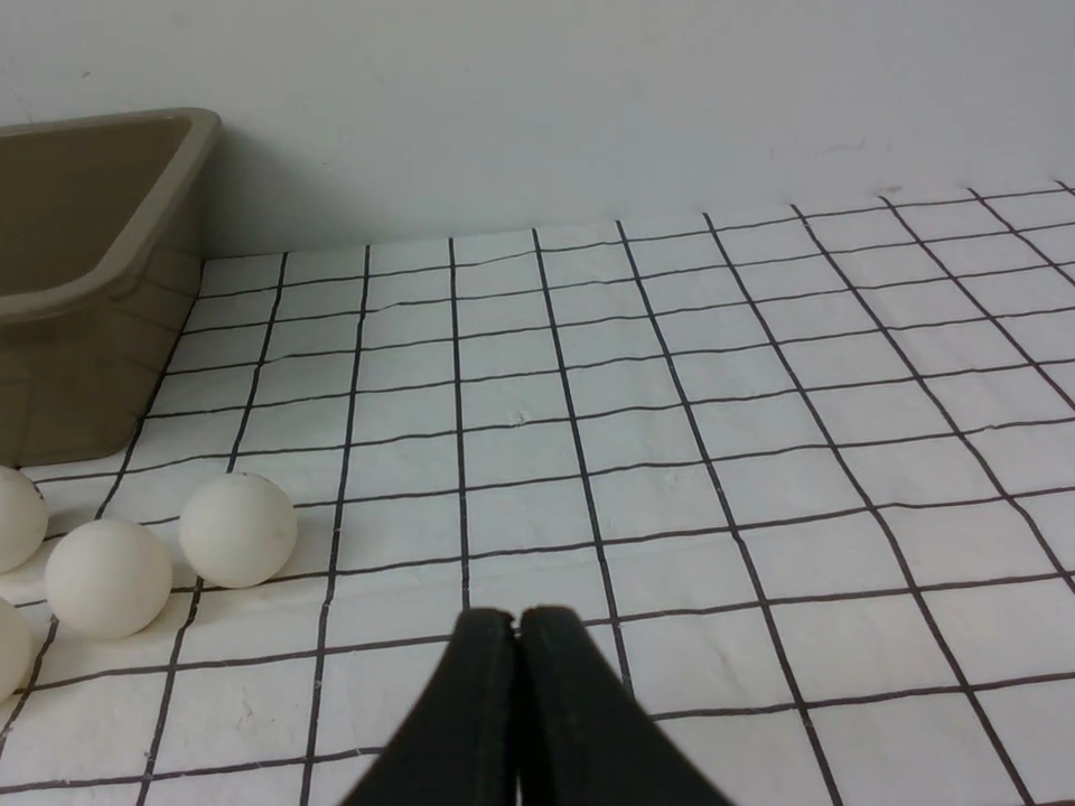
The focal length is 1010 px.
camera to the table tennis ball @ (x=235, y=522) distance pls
About 0.348 m.

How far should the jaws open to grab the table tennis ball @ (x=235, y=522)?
About 0.040 m.

